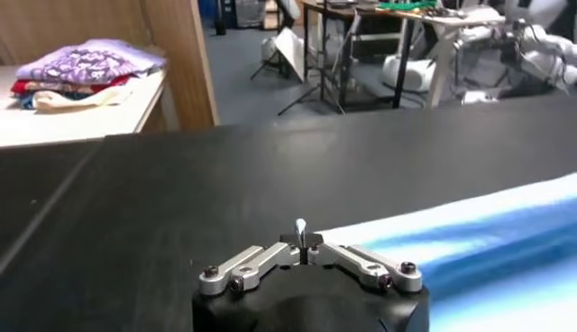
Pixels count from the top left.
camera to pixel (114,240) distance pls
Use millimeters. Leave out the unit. 318
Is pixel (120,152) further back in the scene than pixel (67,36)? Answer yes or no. no
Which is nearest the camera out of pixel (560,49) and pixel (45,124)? pixel (45,124)
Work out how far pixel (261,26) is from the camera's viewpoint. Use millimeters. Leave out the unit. 5647
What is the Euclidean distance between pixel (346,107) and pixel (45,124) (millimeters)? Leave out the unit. 2174
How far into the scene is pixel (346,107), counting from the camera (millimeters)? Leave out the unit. 2479
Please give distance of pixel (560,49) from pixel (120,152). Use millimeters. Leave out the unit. 1876
